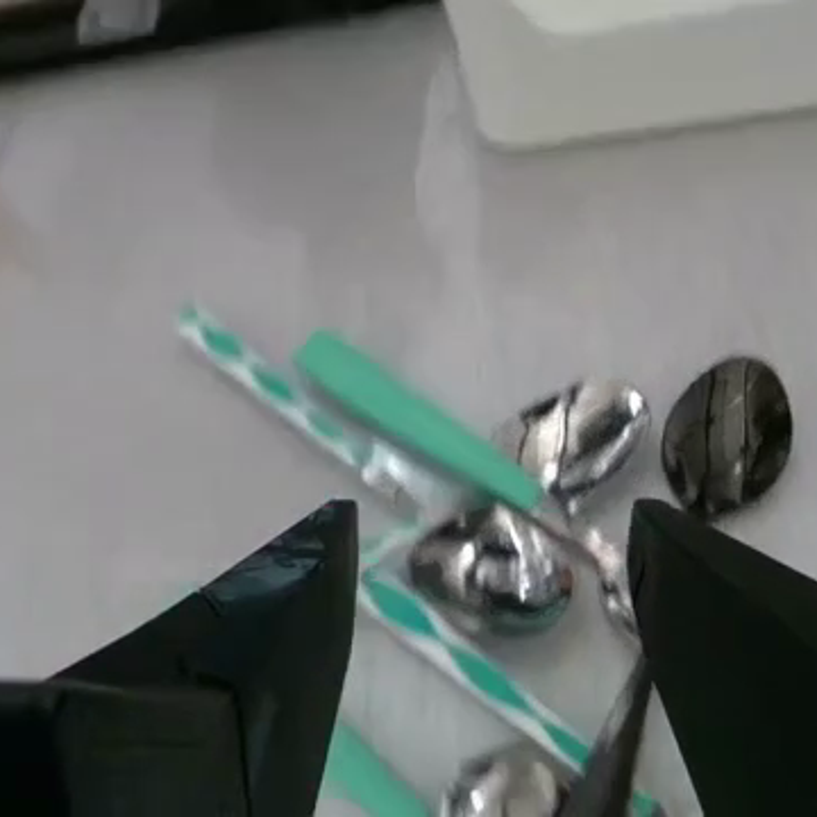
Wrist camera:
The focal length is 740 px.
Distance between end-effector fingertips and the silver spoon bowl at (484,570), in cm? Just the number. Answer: 11.1
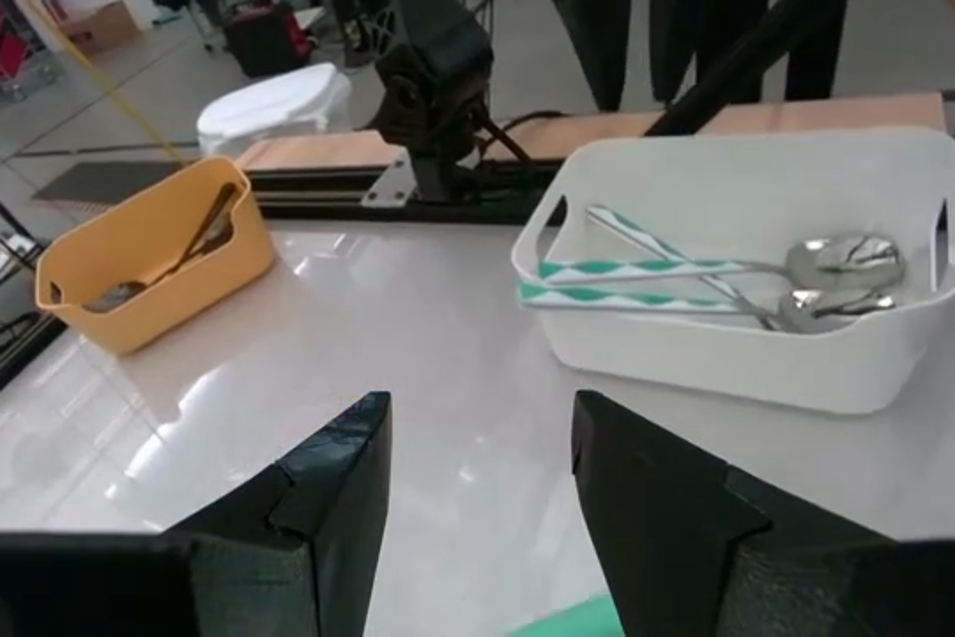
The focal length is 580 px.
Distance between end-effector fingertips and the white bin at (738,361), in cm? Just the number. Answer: 22.8
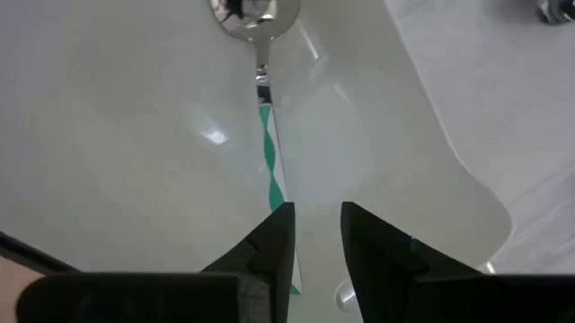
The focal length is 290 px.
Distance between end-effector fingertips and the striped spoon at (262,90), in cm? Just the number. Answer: 8.1
